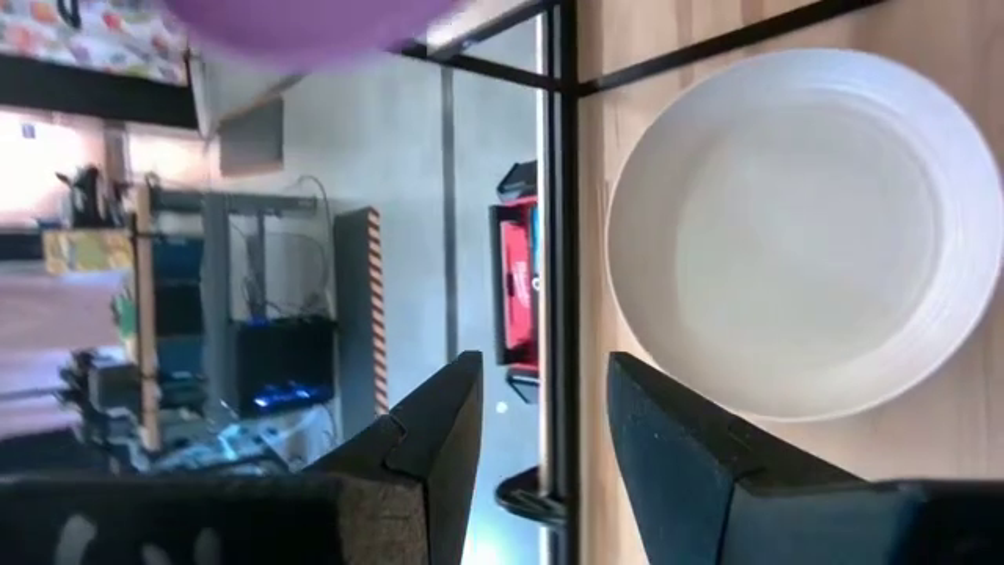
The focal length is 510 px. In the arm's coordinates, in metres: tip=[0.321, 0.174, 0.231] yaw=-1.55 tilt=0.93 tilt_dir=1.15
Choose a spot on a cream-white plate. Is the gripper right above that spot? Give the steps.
Cream-white plate: at (793, 228)
Spot straight below the gripper: (879, 322)
Error right in the image ≈ -0.042 m
Error up in the image ≈ 0.052 m
Image right, in the arm's axes = (cos(yaw), sin(yaw)) = (cos(-1.55), sin(-1.55)) = (0.021, -1.000)
Image up, in the arm's axes = (-sin(yaw), cos(yaw)) = (1.000, 0.021)
Move = error right * image right + error up * image up = -0.042 * (0.021, -1.000) + 0.052 * (1.000, 0.021) = (0.051, 0.043) m
Target = tip + move = (0.321, 0.174) + (0.051, 0.043) = (0.372, 0.217) m
Distance to move = sqrt(0.051^2 + 0.043^2) = 0.067 m
Lined up (within 0.02 m)? 0.067 >= 0.02, so no
